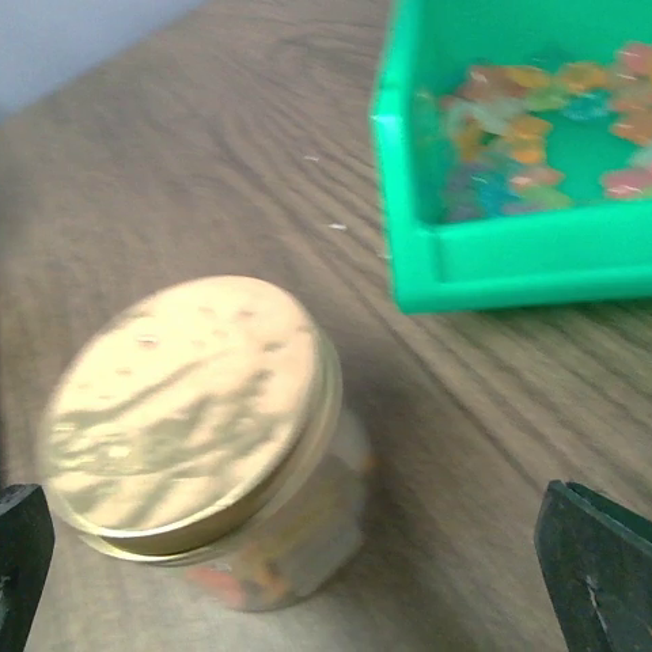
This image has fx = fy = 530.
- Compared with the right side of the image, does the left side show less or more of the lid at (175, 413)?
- more
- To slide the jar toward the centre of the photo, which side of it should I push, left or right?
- left
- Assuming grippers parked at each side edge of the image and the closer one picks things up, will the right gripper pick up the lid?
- no
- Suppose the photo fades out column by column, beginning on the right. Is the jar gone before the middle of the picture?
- no
